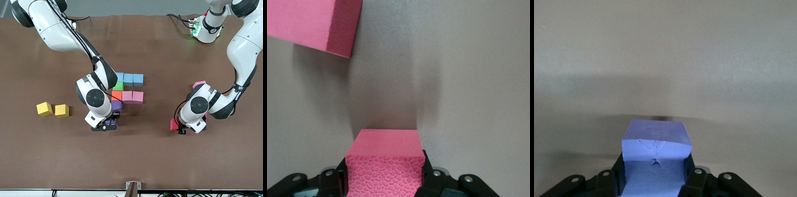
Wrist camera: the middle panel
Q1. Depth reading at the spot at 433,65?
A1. 0.172 m.

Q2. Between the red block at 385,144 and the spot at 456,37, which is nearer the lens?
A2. The red block at 385,144.

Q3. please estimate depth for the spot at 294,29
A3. 0.109 m.

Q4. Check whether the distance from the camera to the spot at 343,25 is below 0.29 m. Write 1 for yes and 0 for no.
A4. 1

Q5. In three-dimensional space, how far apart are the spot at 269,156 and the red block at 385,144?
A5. 0.144 m.

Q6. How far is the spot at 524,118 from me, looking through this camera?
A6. 0.181 m.

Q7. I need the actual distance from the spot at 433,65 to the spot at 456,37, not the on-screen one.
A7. 0.035 m.

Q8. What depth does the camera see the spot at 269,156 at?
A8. 0.185 m.

